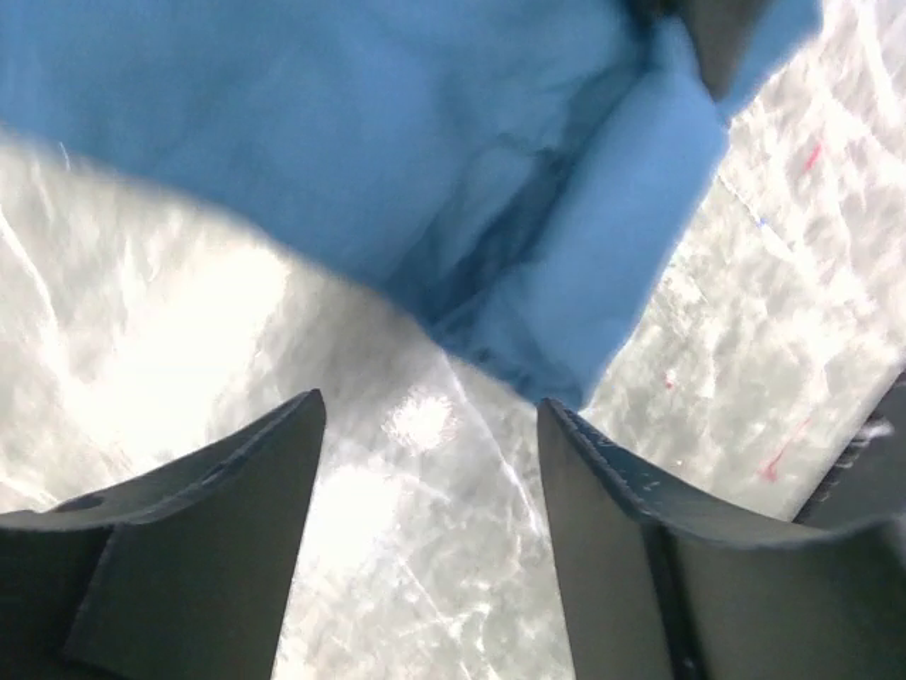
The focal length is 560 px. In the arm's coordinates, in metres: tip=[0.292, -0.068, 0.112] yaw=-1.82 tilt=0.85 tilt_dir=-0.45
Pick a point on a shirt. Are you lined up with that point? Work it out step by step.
Shirt: pixel (425, 156)
Spot straight below the gripper: (389, 369)
Gap right in the image ~ 0.014 m
Gap up in the image ~ 0.093 m
Image right, in the arm's axes = (cos(yaw), sin(yaw)) = (cos(-1.82), sin(-1.82)) = (-0.247, -0.969)
Image up, in the arm's axes = (-sin(yaw), cos(yaw)) = (0.969, -0.247)
Move = gap right * image right + gap up * image up = 0.014 * (-0.247, -0.969) + 0.093 * (0.969, -0.247) = (0.087, -0.037) m
New position = tip + move = (0.292, -0.068) + (0.087, -0.037) = (0.379, -0.105) m
Distance to move = sqrt(0.087**2 + (-0.037)**2) = 0.095 m
Lined up (within 0.02 m)? 0.095 >= 0.02, so no
